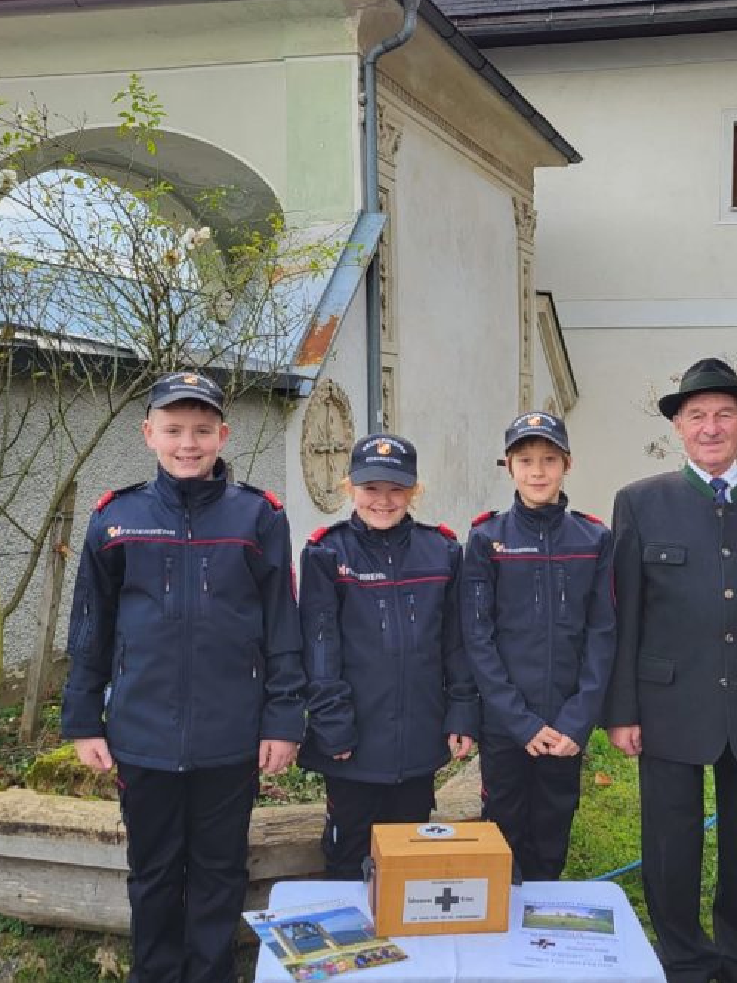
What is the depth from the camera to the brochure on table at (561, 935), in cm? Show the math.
Edges: (521, 933), (616, 935)
Actual span across the view ≈ 22.8 cm
Apparent span = √((616 − 521)² + (935 − 933)²) = 95 px
Focal length ≈ 1090 px
Distance from the camera = focal length × actual span ÷ apparent span = 1090 × 22.8 ÷ 95 = 261.6 cm
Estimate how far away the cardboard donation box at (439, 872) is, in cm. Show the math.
Edges: (368, 881), (512, 881)
Actual span across the view ≈ 34.6 cm
Apparent span = 512 − 368 = 144 px
Distance from the camera = focal length × actual span ÷ apparent span = 1090 × 34.6 ÷ 144 = 261.9 cm
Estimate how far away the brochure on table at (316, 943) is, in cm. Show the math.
Edges: (245, 915), (406, 957)
Actual span across the view ≈ 39.2 cm
Apparent span = √((406 − 245)² + (957 − 915)²) = 166 px
Distance from the camera = focal length × actual span ÷ apparent span = 1090 × 39.2 ÷ 166 = 257.4 cm
